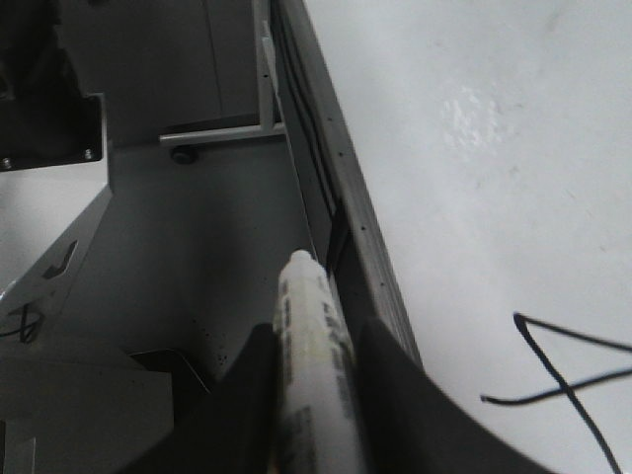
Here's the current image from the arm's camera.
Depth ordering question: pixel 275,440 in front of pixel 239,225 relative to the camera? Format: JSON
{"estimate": true}
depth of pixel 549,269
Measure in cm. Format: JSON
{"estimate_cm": 23.8}
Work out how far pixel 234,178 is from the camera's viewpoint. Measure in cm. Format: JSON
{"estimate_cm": 131.0}
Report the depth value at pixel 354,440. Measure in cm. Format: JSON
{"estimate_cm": 7.5}
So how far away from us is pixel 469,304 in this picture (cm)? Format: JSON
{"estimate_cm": 25.8}
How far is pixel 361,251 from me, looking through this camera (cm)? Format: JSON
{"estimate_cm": 30.5}
